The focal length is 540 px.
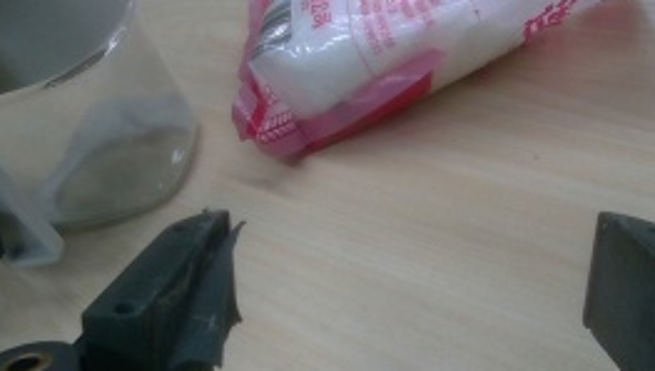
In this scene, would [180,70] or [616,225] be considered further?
[180,70]

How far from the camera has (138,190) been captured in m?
0.24

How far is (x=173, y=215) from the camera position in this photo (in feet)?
0.75

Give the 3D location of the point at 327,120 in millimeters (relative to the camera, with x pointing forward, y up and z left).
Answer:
(218, 26, 0)

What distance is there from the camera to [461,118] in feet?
0.73

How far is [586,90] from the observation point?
0.22 m

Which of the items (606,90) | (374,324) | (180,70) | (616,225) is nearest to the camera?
(616,225)

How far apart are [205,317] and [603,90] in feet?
0.63

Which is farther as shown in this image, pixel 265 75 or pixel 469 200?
pixel 265 75

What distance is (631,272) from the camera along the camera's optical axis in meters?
0.08

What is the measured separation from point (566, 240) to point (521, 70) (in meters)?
0.10

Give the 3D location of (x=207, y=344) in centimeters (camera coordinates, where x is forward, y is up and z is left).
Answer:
(8.0, -2.3, 1.7)

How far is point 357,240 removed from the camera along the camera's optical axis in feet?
0.63

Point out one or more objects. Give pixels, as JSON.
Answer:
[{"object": "jar", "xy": [43, 68]}]

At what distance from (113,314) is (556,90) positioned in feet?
0.67

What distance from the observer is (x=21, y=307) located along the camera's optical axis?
21.3 cm

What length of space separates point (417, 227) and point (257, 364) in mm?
70

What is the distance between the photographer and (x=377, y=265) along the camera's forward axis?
0.597 feet
